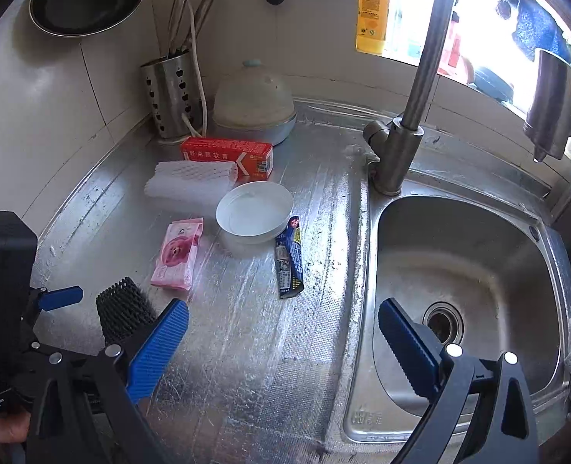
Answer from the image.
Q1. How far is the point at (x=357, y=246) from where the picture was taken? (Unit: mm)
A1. ~259 millimeters

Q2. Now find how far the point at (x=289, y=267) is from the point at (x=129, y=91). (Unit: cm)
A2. ~42.9 centimeters

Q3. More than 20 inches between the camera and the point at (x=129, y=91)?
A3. No

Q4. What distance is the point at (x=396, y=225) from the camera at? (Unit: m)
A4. ~0.372 meters

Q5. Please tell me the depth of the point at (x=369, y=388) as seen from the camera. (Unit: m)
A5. ~0.177 meters

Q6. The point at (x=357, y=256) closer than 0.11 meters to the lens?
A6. No

